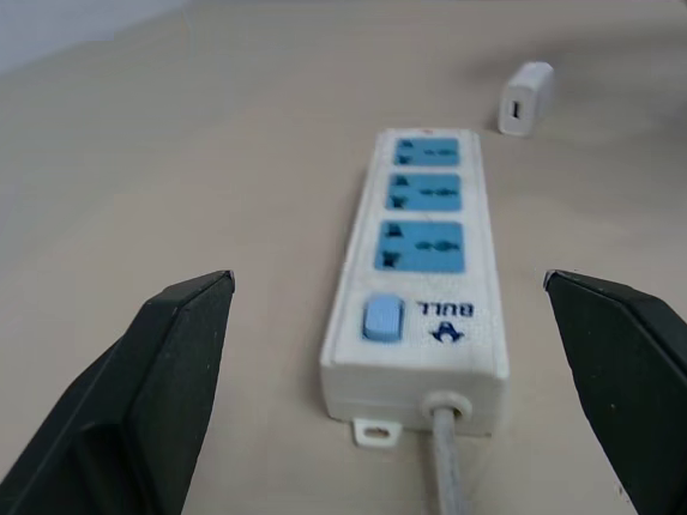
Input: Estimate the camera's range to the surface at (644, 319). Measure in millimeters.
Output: 72
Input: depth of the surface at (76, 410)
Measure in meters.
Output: 0.060
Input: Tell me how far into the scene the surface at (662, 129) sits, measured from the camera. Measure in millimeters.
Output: 313
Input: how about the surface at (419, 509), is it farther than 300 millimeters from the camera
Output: no
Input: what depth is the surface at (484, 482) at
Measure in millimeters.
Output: 144
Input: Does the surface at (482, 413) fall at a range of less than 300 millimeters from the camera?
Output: yes
